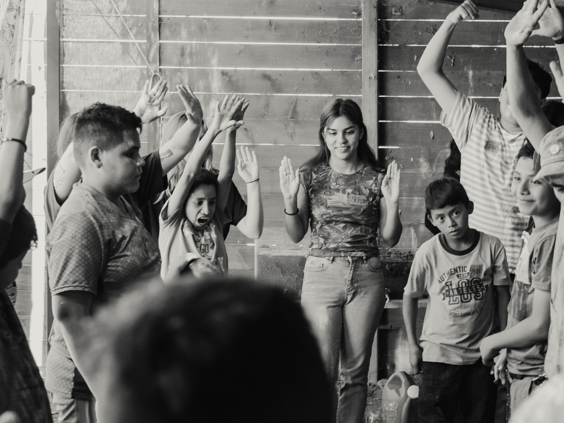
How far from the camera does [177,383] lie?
779 mm

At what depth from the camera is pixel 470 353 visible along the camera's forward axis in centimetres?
374

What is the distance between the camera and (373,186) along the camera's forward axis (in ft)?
14.2

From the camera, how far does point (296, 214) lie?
175 inches

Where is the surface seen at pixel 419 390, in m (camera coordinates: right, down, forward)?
(0.66, 0.86, 4.24)

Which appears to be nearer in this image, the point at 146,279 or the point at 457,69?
the point at 146,279

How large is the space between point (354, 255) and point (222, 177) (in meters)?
0.77

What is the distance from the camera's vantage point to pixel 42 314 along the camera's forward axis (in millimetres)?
4449

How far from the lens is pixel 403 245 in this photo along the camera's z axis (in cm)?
604

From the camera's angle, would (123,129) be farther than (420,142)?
No

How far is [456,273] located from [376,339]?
4.57ft

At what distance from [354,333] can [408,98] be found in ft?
7.63

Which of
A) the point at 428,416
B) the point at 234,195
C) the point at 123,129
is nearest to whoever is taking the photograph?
the point at 123,129

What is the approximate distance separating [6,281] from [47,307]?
2.23 metres

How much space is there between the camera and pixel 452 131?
13.1ft

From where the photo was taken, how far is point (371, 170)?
439cm

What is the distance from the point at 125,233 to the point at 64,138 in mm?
752

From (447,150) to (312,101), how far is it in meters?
0.98

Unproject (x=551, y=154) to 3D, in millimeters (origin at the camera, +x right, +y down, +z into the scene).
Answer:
(740, -156, 2413)

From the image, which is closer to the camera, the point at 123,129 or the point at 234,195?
the point at 123,129

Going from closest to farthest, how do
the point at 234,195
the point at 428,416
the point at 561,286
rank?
the point at 561,286, the point at 428,416, the point at 234,195

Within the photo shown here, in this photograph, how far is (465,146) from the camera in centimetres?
395

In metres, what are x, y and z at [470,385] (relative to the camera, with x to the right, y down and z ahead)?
(0.80, 0.74, 3.76)
